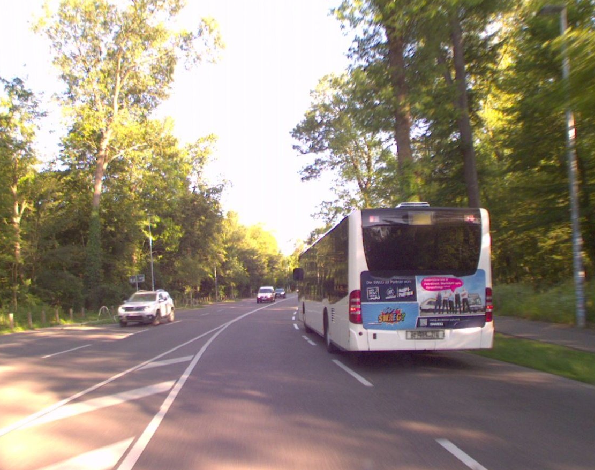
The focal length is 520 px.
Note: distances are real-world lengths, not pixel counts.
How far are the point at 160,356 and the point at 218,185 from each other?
195ft

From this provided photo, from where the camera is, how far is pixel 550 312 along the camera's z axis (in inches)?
662

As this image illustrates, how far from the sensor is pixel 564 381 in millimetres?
8153

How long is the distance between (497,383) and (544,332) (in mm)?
7048

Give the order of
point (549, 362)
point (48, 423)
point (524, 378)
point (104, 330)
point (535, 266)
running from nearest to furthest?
point (48, 423) < point (524, 378) < point (549, 362) < point (104, 330) < point (535, 266)

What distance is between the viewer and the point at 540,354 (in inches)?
401

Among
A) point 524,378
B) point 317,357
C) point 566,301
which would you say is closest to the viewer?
point 524,378

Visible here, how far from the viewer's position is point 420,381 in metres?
8.33

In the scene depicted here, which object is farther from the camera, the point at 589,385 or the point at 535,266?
the point at 535,266

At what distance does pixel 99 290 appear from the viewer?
141 ft

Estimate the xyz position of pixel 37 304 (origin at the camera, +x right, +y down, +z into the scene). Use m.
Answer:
(-17.93, 4.71, 33.92)

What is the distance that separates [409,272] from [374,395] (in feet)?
7.13

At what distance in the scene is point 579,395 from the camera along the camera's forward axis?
23.4 ft

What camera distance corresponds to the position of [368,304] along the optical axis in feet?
27.4

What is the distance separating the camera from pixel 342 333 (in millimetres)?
9962

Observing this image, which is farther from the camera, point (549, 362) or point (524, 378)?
point (549, 362)

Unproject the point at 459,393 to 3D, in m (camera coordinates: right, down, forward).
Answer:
(2.27, 2.24, 7.43)

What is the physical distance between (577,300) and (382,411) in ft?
35.2

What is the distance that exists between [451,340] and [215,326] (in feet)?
49.6

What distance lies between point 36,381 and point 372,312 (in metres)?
6.11

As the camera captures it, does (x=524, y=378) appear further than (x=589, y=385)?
Yes

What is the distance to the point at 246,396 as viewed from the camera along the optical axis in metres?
7.27

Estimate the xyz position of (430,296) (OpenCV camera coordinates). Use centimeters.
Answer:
(207, 99, 844)
